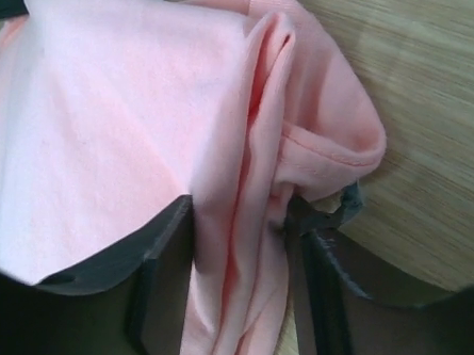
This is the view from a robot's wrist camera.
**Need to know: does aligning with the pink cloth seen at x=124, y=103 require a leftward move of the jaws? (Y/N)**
Y

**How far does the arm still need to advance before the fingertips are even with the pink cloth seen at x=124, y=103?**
about 2.0 inches

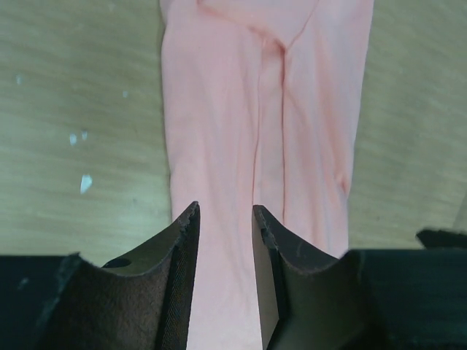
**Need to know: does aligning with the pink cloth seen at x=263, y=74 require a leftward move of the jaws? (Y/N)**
N

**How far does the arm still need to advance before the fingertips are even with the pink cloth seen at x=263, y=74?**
about 7.5 inches

